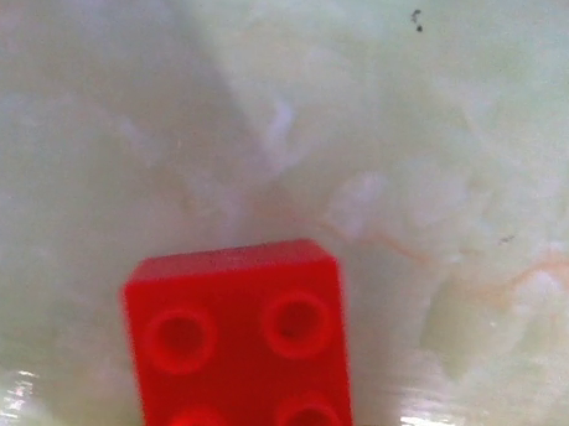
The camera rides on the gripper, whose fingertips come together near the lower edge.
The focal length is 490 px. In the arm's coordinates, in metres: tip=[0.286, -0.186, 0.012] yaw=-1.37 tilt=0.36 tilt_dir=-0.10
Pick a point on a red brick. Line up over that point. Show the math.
Red brick: at (242, 391)
Going straight down, the gripper lands at: (257, 419)
Offset right in the image ≈ -0.005 m
Offset up in the image ≈ 0.014 m
Image right, in the arm's axes = (cos(yaw), sin(yaw)) = (cos(-1.37), sin(-1.37)) = (0.199, -0.980)
Image up, in the arm's axes = (-sin(yaw), cos(yaw)) = (0.980, 0.199)
Move = offset right × image right + offset up × image up = -0.005 × (0.199, -0.980) + 0.014 × (0.980, 0.199) = (0.013, 0.008) m
Goal = tip + move = (0.286, -0.186) + (0.013, 0.008) = (0.299, -0.178) m
Distance to move = √(0.013² + 0.008²) = 0.015 m
Lined up before moving (within 0.02 m)? 0.015 < 0.02, so yes
